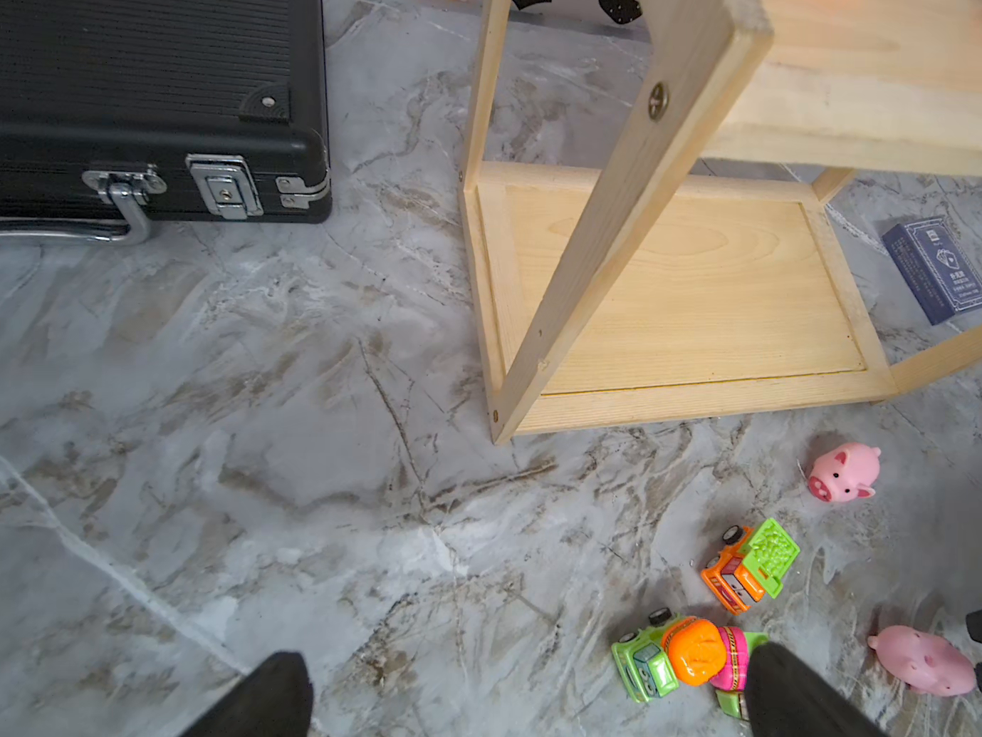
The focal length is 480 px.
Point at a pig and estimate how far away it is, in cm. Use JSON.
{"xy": [845, 472], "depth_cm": 31.1}
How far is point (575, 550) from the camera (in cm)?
27.7
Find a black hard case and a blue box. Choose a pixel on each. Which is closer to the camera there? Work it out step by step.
Black hard case: pixel (38, 68), depth ≈ 23.1 cm
Blue box: pixel (945, 282), depth ≈ 41.0 cm
Comparison: 23.1 < 41.0
Answer: black hard case
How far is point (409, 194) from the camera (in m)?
0.333
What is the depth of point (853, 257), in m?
0.423
